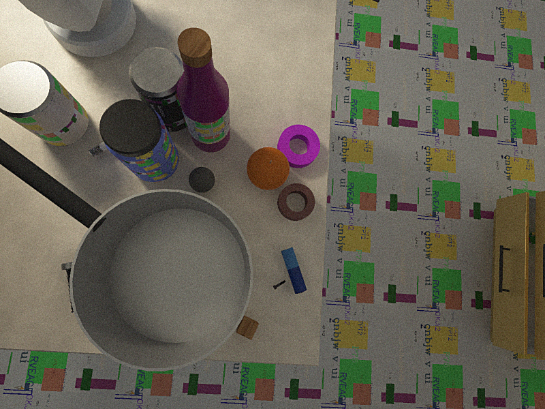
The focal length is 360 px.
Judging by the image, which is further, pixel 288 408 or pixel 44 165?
pixel 288 408

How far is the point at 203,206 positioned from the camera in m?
0.46

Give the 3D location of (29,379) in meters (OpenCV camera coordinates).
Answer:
(-0.846, 0.609, 1.238)

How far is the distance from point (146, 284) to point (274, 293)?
0.18 meters

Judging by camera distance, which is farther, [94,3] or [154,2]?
[154,2]

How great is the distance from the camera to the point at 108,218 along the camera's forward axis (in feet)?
1.37

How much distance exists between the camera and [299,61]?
586 mm

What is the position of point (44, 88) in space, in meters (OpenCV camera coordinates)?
(-0.271, -0.137, 0.423)

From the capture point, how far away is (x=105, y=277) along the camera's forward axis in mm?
479

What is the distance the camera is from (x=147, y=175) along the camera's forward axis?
481mm

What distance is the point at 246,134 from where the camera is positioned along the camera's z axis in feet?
1.82

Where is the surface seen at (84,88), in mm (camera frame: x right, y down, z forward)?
(-286, -177, 540)

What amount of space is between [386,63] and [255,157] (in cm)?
134.6

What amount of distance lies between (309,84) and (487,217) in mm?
1300

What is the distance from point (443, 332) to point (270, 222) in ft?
4.00

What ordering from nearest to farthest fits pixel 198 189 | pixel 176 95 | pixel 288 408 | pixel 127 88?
pixel 176 95 → pixel 198 189 → pixel 127 88 → pixel 288 408

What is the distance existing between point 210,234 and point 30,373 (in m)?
1.18

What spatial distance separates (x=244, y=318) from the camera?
1.601 ft

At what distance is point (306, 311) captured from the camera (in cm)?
52.1

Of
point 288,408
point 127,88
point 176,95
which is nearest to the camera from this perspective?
point 176,95

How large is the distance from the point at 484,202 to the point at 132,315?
60.28 inches

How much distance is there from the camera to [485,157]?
1.57 metres

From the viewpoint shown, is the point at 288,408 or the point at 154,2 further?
the point at 288,408
